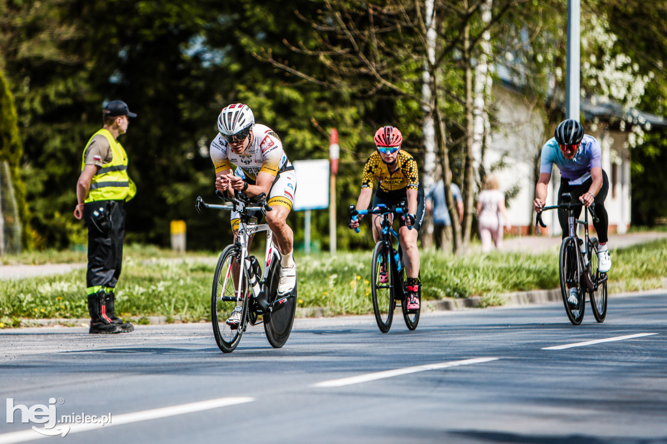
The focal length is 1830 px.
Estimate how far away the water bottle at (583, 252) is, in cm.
1903.1
